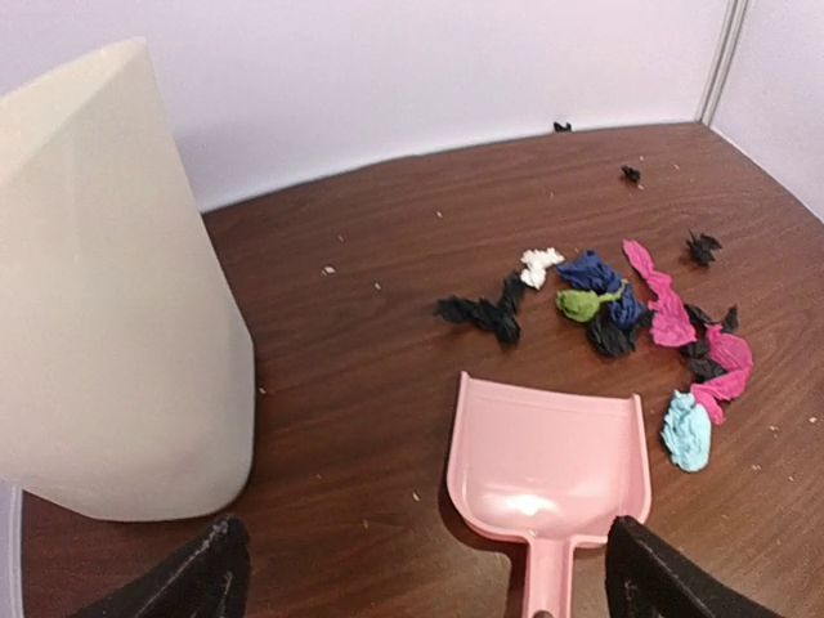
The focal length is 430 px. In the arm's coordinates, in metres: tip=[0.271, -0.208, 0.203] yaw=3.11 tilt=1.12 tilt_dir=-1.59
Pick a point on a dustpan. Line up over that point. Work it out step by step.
Dustpan: pixel (549, 457)
Spot straight below the gripper: (431, 595)
Offset right in the image ≈ 0.085 m
Offset up in the image ≈ 0.096 m
Image right, in the arm's axes = (cos(yaw), sin(yaw)) = (cos(3.11), sin(3.11)) = (-1.000, 0.032)
Image up, in the arm's axes = (-sin(yaw), cos(yaw)) = (-0.032, -1.000)
Move = offset right × image right + offset up × image up = 0.085 × (-1.000, 0.032) + 0.096 × (-0.032, -1.000) = (-0.088, -0.093) m
Target = tip + move = (0.271, -0.208) + (-0.088, -0.093) = (0.183, -0.301) m
Length of the move = √((-0.088)² + (-0.093)²) = 0.128 m
Lined up to begin with (within 0.02 m)? 0.128 ≥ 0.02, so no
